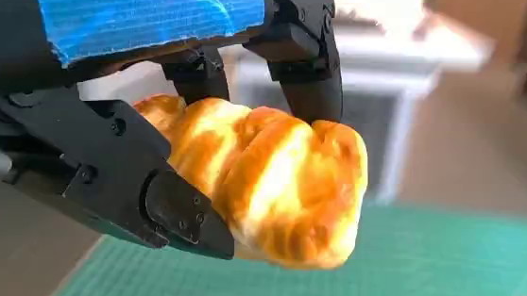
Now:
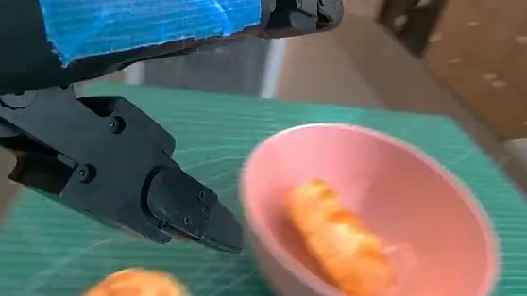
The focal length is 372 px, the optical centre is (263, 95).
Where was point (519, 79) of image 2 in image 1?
out of view
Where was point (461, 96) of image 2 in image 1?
out of view
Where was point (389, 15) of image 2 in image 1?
out of view
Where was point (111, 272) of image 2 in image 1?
out of view
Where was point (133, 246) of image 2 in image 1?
out of view
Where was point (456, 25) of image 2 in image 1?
out of view
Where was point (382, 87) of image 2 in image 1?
out of view
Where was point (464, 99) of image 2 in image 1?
out of view
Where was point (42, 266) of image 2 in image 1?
out of view
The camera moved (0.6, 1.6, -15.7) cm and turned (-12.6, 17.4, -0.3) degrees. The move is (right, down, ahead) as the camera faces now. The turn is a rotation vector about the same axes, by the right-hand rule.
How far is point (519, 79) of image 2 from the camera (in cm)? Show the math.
Same point in image 1: out of view, so can't triangulate
Estimated depth ≈ 173.7 cm
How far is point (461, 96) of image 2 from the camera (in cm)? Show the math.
Same point in image 1: out of view, so can't triangulate
Estimated depth ≈ 208.5 cm
